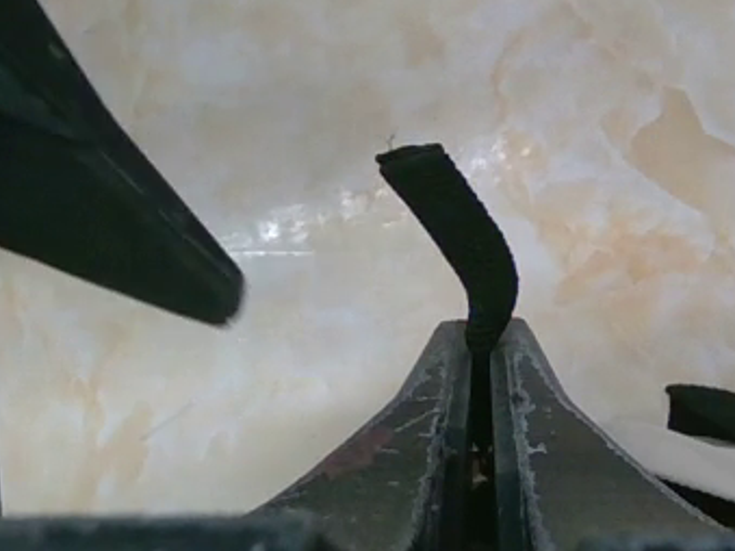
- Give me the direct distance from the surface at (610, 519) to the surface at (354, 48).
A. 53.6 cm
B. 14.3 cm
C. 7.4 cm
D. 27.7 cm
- D
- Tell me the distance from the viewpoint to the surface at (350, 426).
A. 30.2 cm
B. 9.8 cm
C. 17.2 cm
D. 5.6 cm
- A
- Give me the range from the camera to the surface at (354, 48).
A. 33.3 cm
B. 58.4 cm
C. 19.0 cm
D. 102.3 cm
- A
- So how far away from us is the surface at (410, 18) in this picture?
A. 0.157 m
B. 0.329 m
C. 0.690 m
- B
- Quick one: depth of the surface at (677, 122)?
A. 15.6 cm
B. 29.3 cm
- B
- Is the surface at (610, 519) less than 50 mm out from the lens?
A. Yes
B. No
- B
